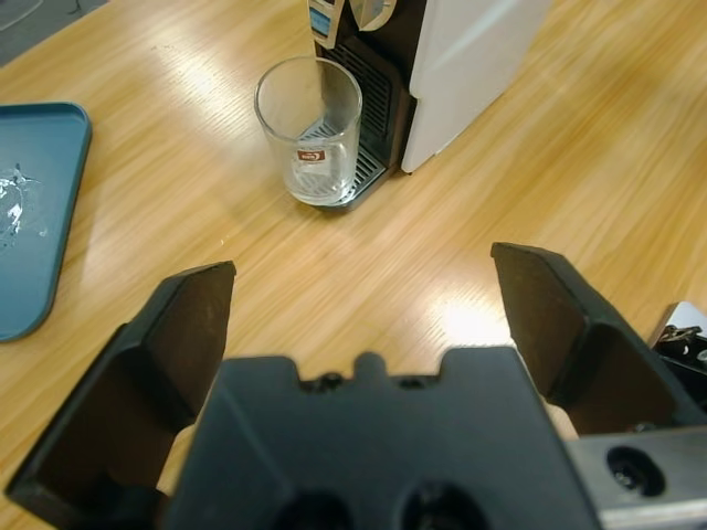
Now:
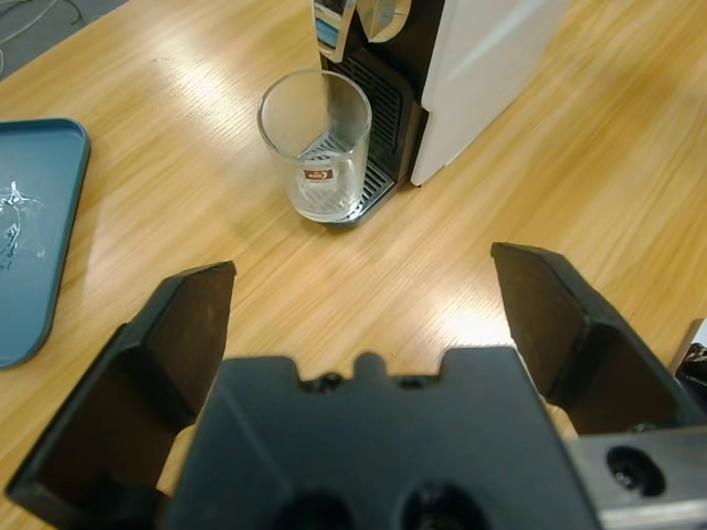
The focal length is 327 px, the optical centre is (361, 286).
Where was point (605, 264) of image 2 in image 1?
[585, 250]
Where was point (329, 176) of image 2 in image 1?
[321, 157]
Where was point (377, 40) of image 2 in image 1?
[367, 28]
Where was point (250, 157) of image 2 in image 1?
[247, 142]
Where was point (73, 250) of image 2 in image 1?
[74, 229]
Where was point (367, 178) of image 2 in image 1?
[359, 163]
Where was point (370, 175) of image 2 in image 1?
[362, 161]
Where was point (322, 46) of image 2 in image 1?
[315, 35]
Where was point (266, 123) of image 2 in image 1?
[263, 106]
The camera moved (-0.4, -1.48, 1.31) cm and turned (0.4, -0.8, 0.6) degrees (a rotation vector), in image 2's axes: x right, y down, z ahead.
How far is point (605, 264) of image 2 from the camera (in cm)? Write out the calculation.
Match in image 1: (585, 250)
Lens distortion: small
Without the rotation = (585, 250) rotated by (-0.4, 0.8, -0.6) degrees = (591, 250)
Shift in x = 591 - 605 = -14 px
Pixels from centre = 591 - 361 = 230 px
Depth = (focal length * move right - pixels from centre * move ahead) / shift = (327 * (-0.4) - 230 * 1.31) / (-14) = (-130.8 - 301.3) / (-14) = -432.1 / (-14) = 30.9 cm
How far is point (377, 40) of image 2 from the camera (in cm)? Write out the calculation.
Match in image 1: (367, 28)
Lens distortion: small
Without the rotation = (367, 28) rotated by (-0.4, 0.8, -0.6) degrees = (369, 32)
Shift in x = 369 - 377 = -8 px, too small to triangulate
Depth by eye ~ 18.1 cm
